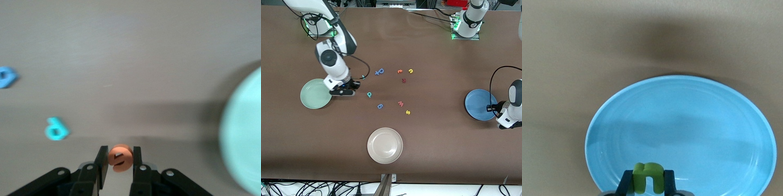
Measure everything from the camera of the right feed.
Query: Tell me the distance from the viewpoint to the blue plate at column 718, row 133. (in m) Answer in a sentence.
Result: From the viewpoint of this photo, the blue plate at column 718, row 133 is 0.215 metres away.
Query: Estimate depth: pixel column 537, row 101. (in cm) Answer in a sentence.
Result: Pixel column 537, row 101 appears at a camera distance of 23.0 centimetres.
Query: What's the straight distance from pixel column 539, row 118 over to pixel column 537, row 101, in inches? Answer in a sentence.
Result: The distance separating pixel column 539, row 118 and pixel column 537, row 101 is roughly 0.9 inches.
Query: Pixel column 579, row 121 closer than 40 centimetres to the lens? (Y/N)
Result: Y
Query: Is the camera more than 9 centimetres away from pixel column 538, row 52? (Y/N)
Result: Y
